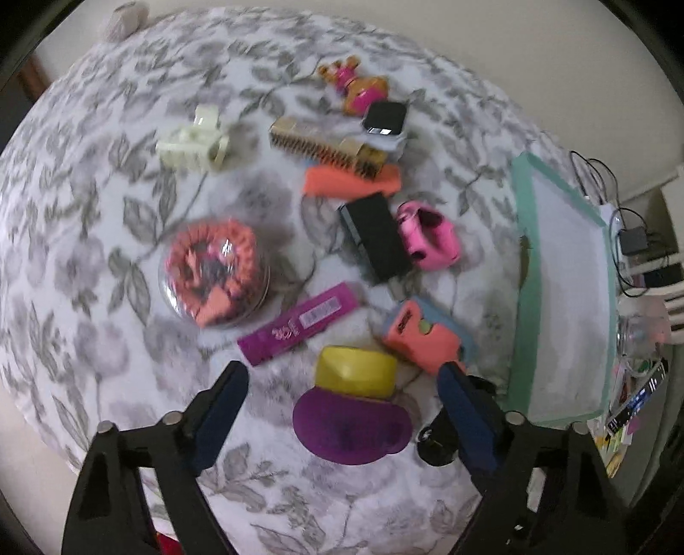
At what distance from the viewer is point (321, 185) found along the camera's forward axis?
0.548 feet

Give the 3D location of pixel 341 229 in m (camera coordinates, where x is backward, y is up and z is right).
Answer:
(-0.181, 0.045, 0.000)

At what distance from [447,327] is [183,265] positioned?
0.170 m

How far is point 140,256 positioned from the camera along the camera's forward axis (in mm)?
145

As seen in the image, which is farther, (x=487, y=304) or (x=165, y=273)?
(x=487, y=304)

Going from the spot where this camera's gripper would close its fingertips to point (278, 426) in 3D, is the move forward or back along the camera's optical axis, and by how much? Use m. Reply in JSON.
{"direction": "forward", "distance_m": 0.019}

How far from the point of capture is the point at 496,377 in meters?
0.191

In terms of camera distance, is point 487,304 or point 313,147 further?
point 487,304

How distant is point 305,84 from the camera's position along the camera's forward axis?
0.657ft

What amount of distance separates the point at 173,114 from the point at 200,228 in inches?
6.10

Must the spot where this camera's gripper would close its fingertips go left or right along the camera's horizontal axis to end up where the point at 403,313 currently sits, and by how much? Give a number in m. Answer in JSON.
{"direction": "right", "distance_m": 0.039}

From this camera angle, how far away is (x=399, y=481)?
159 mm

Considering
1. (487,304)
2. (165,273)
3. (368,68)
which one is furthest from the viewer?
(368,68)

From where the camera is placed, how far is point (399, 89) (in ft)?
0.745

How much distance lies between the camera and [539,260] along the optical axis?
0.184 meters

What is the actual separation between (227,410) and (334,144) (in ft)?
0.514

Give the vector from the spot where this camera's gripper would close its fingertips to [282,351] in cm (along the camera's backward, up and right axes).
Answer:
(-2.8, -0.1, -3.6)

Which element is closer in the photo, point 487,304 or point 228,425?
point 228,425

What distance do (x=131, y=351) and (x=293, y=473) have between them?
13.7 centimetres

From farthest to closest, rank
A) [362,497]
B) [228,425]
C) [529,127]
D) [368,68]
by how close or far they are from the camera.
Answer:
[529,127], [368,68], [362,497], [228,425]

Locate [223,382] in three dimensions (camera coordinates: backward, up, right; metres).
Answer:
(-0.085, -0.033, -0.043)

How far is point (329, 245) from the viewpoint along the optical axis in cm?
17.7

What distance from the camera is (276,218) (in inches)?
6.76

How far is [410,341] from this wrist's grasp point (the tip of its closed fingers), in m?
0.052

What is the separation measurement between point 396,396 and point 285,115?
9.62 inches

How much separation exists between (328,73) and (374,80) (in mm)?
45

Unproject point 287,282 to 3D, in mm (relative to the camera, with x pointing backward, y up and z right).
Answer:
(-167, 7, -34)
